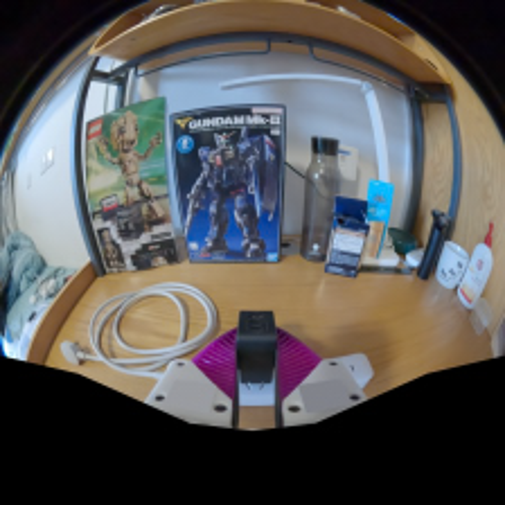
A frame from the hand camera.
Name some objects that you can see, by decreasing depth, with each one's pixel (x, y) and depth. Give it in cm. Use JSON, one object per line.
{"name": "white desk lamp", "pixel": [386, 258], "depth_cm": 37.2}
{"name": "Gundam model kit box", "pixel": [129, 213], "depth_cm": 33.5}
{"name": "gray water bottle", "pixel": [321, 181], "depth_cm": 33.3}
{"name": "dark blue small box", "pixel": [350, 233], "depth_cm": 31.4}
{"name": "light blue package", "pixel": [379, 192], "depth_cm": 30.8}
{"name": "Gundam model kit box", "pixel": [228, 161], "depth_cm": 29.9}
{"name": "white coiled cable", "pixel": [152, 361], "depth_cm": 19.3}

